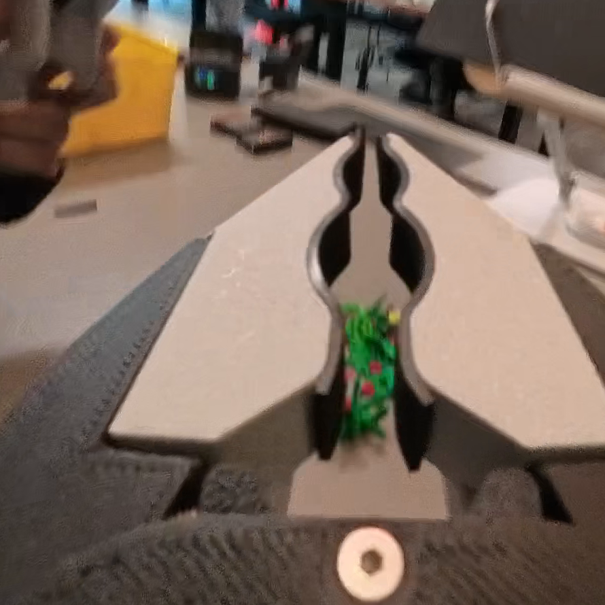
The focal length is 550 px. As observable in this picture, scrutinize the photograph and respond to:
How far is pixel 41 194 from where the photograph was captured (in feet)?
1.008

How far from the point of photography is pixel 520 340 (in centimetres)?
7.6

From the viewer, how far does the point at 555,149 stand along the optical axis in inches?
19.86

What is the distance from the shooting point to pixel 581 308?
0.079 metres

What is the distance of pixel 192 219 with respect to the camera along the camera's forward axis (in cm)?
47.5

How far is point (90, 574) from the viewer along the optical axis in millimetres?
59

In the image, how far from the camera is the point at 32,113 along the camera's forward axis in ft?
0.923
